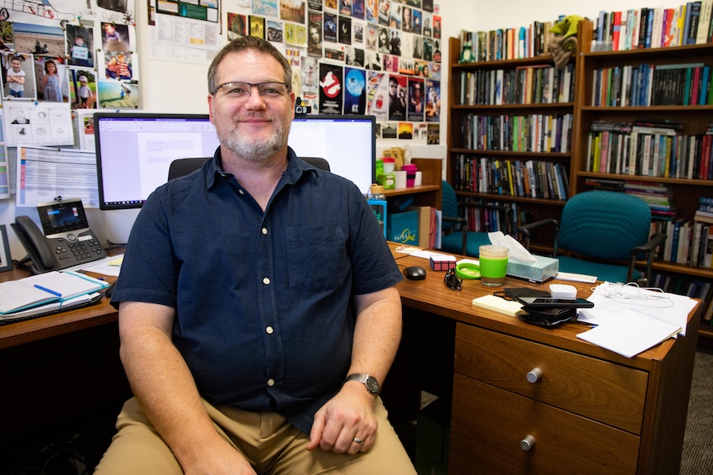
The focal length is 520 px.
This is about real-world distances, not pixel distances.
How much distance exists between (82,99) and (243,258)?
4.02 ft

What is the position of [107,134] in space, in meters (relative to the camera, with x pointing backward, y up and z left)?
(-1.80, 0.36, 0.86)

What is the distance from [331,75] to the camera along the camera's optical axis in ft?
10.0

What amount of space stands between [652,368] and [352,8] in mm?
2689

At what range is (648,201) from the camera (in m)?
3.32

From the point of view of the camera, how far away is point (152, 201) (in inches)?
49.1

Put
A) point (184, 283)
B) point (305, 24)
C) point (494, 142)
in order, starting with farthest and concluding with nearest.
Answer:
point (494, 142), point (305, 24), point (184, 283)

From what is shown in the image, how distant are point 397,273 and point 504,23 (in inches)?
130

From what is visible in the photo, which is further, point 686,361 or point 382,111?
point 382,111

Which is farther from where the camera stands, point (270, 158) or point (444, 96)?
point (444, 96)

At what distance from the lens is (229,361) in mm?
1166

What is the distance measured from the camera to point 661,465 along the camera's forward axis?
134cm

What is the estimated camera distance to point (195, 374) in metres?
1.18

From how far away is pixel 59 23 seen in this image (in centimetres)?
190

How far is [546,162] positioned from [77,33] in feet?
10.0

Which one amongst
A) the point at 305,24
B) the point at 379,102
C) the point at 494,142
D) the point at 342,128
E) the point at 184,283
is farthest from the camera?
the point at 494,142

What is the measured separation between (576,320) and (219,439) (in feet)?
2.90

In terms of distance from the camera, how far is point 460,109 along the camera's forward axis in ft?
13.7

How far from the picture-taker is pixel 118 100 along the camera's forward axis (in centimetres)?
208

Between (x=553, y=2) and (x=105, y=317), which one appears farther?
(x=553, y=2)

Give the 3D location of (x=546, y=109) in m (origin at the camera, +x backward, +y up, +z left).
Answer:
(-3.88, 0.95, -1.41)

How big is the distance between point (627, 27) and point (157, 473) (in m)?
3.54

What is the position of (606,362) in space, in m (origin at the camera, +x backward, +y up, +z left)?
(-1.15, -0.28, -0.55)
